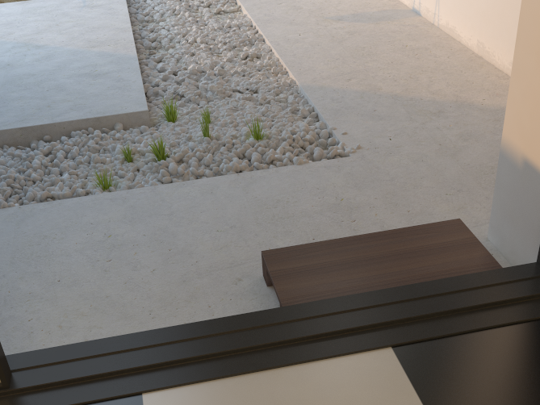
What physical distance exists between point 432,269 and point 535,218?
348 millimetres

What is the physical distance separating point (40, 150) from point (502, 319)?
2.31 meters

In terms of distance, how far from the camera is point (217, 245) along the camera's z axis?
2.60m

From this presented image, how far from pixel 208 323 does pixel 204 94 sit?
2142 millimetres

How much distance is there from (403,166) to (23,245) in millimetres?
1574

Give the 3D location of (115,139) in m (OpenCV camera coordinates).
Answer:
(-0.75, -0.30, 3.49)

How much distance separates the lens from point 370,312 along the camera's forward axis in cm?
197

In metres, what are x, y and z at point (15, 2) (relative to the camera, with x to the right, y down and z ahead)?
(-1.97, -1.54, 5.71)

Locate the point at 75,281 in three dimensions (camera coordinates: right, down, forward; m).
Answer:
(-0.67, 0.27, 2.45)

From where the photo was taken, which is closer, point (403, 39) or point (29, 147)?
point (29, 147)

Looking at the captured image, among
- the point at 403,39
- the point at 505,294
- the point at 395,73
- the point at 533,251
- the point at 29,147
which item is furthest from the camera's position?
the point at 403,39

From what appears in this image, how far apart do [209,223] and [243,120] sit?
3.31ft

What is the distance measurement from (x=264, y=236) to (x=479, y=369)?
1062mm

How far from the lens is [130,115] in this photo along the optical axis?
3.61 metres

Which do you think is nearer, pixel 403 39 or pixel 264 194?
pixel 264 194

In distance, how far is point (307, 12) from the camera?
17.0ft

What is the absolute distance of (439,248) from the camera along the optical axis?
2.32 metres

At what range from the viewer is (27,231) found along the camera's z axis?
2.77m

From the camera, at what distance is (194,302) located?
230 cm

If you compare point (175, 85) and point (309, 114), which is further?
point (175, 85)

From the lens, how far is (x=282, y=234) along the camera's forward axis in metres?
2.64

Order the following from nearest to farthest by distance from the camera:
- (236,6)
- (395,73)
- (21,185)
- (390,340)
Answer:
(390,340) < (21,185) < (395,73) < (236,6)

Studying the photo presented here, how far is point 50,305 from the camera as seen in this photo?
91.9 inches
